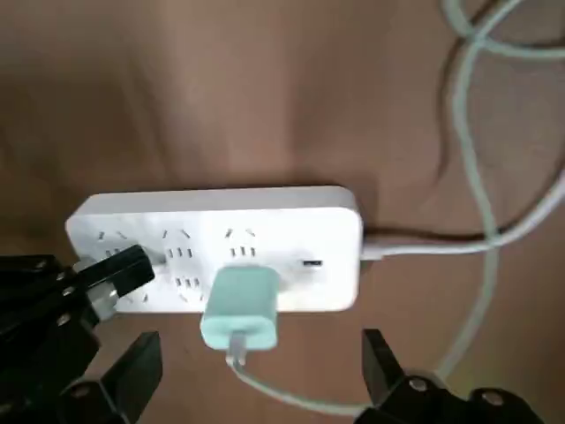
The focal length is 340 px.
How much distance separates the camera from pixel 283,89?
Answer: 18.9 cm.
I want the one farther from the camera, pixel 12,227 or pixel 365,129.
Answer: Pixel 12,227.
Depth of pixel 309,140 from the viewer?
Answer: 20.4 cm.
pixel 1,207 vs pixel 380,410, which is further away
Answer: Pixel 1,207.
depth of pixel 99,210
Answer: 20.8 cm.
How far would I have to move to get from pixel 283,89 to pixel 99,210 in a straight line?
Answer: 13.3 cm.
